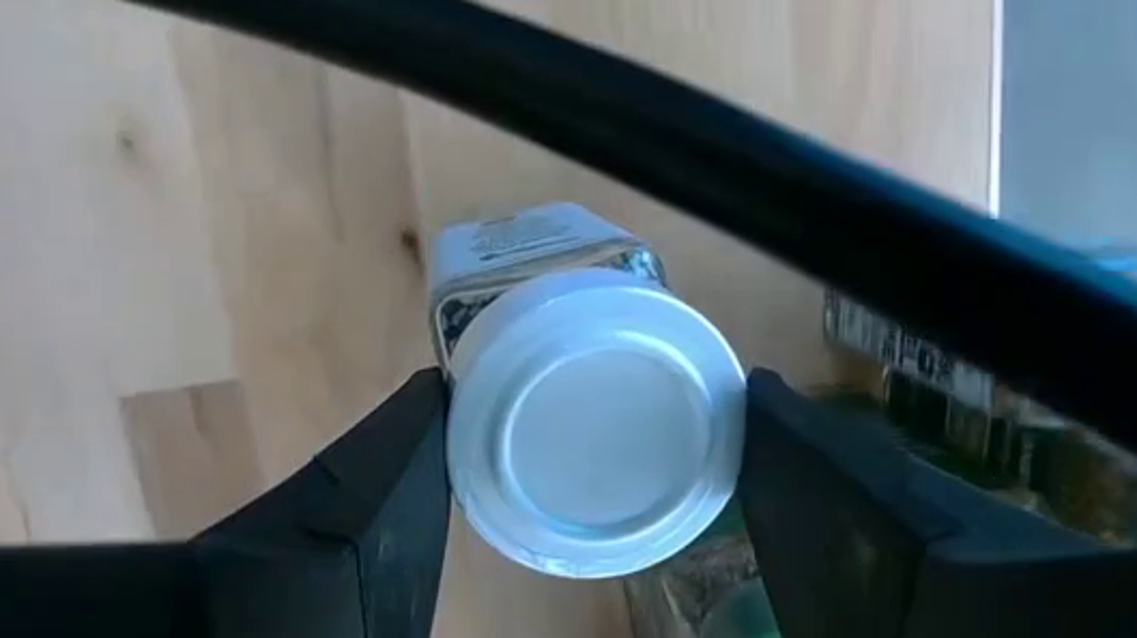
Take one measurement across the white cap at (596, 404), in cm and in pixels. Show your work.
Physical size: about 4.4 cm
Endpoints: (587, 577), (604, 268)
Apparent size = sqrt((604 - 587)^2 + (577 - 268)^2) = 309 px
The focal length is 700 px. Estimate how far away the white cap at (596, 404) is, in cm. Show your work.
Distance from the camera = focal length * physical size / apparent size = 700 * 4.4 / 309 = 10.0 cm
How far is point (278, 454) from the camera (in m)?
0.275
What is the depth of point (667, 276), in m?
0.236
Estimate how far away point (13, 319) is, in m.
0.248
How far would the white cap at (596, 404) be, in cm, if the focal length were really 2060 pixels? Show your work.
Distance from the camera = focal length * physical size / apparent size = 2060 * 4.4 / 309 = 29.3 cm
